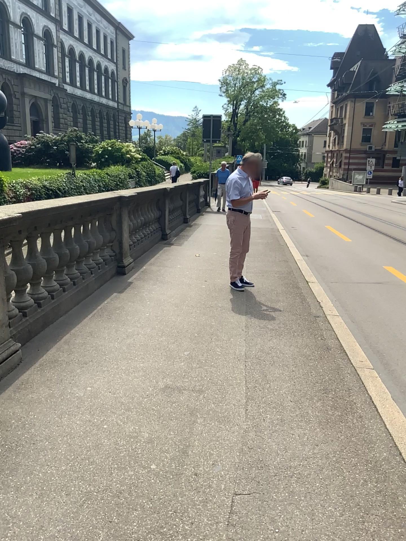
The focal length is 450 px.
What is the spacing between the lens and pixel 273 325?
14.1 ft

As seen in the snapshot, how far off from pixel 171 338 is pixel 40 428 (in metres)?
1.56

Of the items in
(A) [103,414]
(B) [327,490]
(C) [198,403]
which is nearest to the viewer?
(B) [327,490]

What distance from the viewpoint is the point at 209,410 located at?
2760 millimetres

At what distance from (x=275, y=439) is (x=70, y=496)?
3.66 feet

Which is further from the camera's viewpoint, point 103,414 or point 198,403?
point 198,403

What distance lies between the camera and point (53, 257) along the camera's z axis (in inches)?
158

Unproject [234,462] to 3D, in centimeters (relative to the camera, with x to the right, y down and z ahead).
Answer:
(16, 100, 228)

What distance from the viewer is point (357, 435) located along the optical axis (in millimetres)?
2572

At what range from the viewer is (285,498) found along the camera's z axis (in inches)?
80.7

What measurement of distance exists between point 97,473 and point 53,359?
1.31m

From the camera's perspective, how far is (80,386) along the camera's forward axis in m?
2.92

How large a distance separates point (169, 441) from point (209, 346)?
1.36m

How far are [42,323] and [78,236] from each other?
1.14m

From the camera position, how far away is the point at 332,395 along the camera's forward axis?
301cm

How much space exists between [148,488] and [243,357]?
1.63 meters

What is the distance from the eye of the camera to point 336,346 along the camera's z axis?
384 cm

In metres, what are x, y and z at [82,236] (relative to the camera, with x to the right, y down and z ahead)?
(-1.27, -0.29, 4.76)

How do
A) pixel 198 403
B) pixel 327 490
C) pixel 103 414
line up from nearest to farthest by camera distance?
pixel 327 490 < pixel 103 414 < pixel 198 403

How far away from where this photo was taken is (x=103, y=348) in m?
3.53

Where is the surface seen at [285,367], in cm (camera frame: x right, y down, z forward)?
(63, 78, 340)
